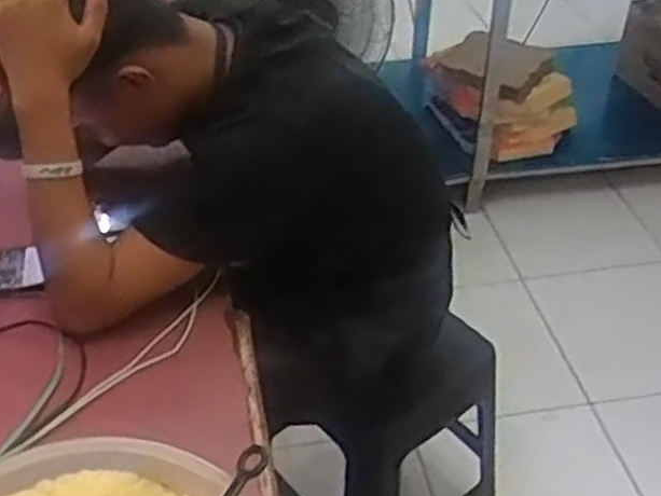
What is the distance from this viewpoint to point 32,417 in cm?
82.9

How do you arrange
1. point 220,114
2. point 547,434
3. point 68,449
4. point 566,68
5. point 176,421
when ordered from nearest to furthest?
point 68,449
point 176,421
point 220,114
point 547,434
point 566,68

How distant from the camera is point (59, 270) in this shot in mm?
858

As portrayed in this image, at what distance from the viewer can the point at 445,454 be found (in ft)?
5.523

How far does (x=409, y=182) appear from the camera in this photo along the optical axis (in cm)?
108.3

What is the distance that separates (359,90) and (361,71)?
0.023 meters

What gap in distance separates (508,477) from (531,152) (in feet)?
3.026

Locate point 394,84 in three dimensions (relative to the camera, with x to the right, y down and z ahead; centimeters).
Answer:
(19.6, -50.5, 255.1)

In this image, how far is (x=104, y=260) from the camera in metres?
0.862

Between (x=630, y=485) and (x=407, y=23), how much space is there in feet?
5.149

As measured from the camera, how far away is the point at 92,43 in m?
0.791

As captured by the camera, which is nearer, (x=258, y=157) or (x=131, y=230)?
(x=131, y=230)

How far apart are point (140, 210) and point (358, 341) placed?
1.172 feet

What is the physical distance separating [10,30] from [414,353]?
2.355 feet

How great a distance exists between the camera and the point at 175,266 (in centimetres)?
87.3

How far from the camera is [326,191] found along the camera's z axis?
102.1cm

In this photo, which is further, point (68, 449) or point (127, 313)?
point (127, 313)

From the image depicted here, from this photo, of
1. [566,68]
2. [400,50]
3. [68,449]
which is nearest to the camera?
[68,449]

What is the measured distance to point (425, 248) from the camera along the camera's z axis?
111.1 centimetres

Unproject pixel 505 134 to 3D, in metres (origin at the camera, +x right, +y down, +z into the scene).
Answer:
(0.473, -0.310, 2.269)

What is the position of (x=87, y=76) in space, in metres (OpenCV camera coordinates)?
(-0.250, -0.177, 0.832)

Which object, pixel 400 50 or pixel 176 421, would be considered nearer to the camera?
pixel 176 421

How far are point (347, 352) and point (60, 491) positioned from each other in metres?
0.682
